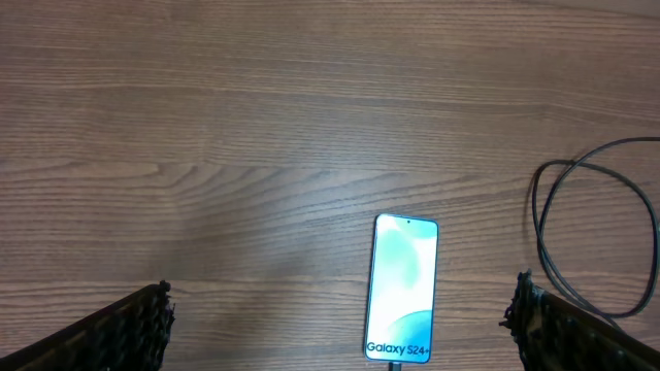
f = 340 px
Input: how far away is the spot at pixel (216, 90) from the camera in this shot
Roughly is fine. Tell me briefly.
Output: I'd say 38 cm.
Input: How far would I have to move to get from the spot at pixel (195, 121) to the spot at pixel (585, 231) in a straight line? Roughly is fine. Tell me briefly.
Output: roughly 50 cm
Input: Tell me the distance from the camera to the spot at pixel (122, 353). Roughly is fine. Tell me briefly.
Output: It's 7 cm away.
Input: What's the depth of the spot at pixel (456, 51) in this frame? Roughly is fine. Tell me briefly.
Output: Around 44 cm.
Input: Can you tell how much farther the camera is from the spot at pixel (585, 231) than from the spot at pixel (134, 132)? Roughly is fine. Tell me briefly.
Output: Roughly 7 cm farther from the camera.
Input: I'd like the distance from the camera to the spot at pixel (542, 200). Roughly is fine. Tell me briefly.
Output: About 43 cm.
